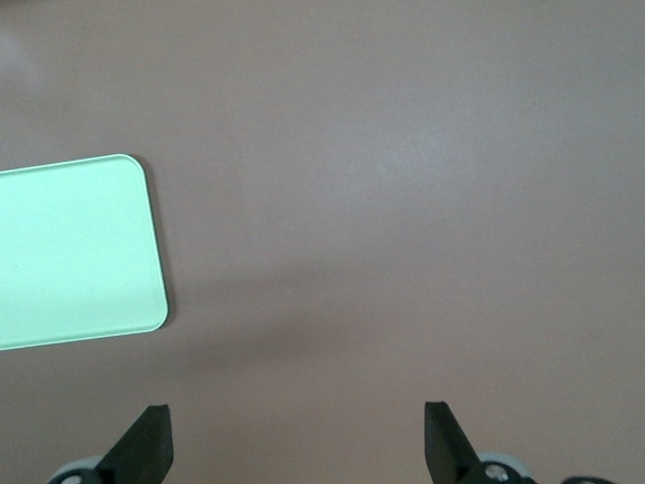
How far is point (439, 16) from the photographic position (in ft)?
1.972

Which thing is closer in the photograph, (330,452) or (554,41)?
(554,41)

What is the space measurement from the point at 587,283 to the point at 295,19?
0.566 metres

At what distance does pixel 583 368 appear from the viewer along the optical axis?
631mm

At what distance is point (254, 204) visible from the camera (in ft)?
2.078

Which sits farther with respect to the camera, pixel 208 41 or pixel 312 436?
pixel 312 436

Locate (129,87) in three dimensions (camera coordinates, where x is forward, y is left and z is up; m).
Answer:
(0.628, 0.279, 0.223)

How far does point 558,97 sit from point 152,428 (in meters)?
0.661

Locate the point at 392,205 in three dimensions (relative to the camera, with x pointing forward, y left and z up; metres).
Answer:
(0.625, -0.102, 0.052)

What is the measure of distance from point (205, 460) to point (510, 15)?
0.797 m

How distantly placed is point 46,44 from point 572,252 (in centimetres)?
81.9

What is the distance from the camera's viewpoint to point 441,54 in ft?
1.985

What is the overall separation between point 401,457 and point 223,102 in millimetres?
597

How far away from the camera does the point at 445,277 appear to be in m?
0.630

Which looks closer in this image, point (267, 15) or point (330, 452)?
point (267, 15)

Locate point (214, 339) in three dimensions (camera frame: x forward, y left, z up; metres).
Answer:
(0.652, 0.164, -0.148)

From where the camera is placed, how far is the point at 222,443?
2.181 ft

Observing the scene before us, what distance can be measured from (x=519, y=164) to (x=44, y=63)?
0.701m

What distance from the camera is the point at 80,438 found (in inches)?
26.54

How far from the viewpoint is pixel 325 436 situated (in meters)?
0.656

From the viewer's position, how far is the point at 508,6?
59.6cm
